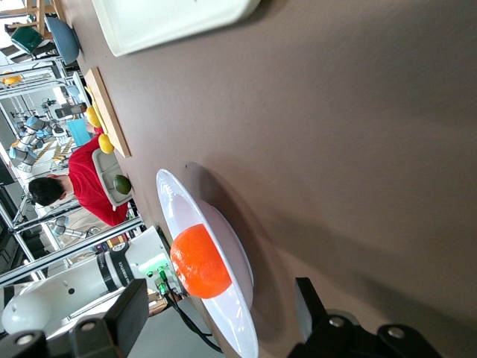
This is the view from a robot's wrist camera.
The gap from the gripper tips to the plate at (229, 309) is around 184 mm.
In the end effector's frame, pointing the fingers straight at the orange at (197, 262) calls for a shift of 28 mm left and 30 mm down.
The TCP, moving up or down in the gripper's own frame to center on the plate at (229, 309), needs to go 105 mm down.
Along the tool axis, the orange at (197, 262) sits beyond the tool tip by 104 mm.
